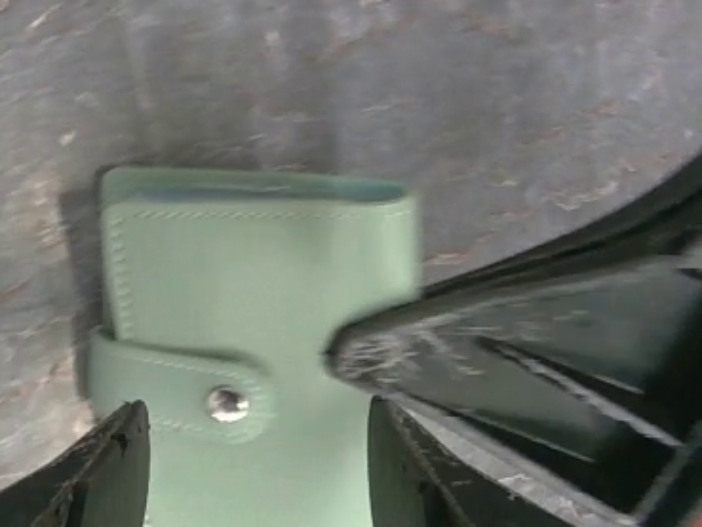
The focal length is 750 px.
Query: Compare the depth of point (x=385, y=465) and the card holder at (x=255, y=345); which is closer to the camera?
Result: point (x=385, y=465)
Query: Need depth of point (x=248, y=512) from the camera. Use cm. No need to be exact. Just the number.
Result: 19
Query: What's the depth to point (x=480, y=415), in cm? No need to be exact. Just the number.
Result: 19
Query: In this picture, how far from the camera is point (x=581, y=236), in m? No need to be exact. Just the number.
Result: 0.19
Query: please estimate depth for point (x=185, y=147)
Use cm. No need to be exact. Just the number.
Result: 20
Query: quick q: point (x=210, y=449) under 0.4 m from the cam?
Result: yep
